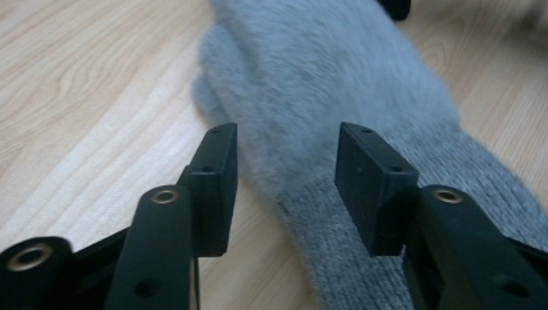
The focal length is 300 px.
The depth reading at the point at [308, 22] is 0.17 metres.
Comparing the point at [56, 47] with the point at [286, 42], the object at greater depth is the point at [56, 47].
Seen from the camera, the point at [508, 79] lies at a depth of 0.23 metres.
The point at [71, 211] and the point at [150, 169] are 0.04 metres apart.
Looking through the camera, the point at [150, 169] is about 0.17 metres away.
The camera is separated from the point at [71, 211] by 0.15 metres.
